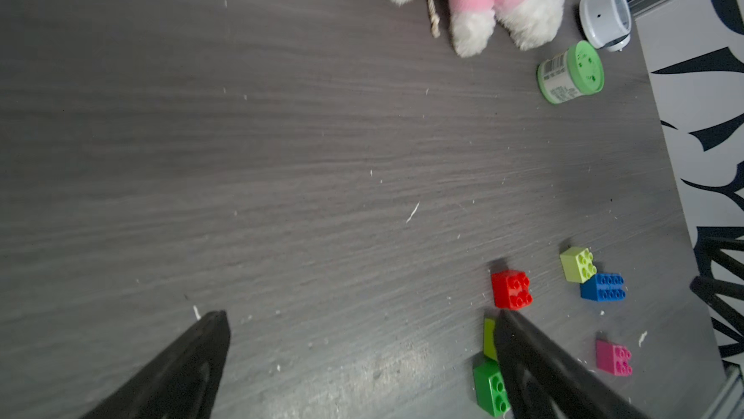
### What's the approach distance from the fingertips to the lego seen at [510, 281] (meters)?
Around 0.146 meters to go.

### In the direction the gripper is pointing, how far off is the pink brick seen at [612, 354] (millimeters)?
153 millimeters along the approach axis.

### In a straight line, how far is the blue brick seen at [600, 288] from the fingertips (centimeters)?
The gap is 41.8 centimeters.

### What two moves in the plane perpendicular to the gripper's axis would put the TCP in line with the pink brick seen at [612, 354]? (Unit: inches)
It's 12.5 inches to the right and 10.4 inches down.

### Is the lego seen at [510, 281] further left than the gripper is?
no

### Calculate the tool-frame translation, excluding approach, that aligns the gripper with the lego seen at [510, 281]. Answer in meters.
To center the lego seen at [510, 281] on the tool axis, the gripper moves 0.157 meters to the right and 0.139 meters down.

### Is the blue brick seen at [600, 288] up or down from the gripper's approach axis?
Shift down.

